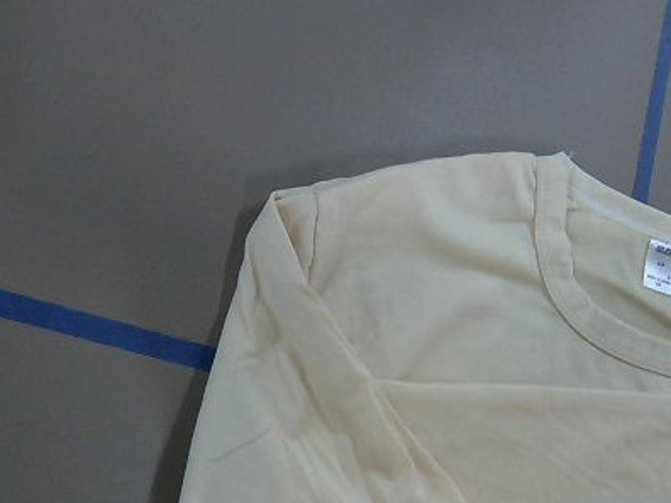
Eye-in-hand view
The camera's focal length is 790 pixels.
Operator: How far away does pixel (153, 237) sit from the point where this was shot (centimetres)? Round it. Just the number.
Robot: 32
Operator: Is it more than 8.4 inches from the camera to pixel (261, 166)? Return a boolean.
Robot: True
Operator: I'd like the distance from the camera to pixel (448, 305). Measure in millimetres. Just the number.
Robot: 359
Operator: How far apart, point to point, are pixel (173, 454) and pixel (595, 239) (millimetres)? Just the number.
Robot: 227
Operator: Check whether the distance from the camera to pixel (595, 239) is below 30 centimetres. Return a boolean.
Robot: False
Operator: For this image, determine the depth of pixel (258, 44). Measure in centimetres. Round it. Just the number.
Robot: 34
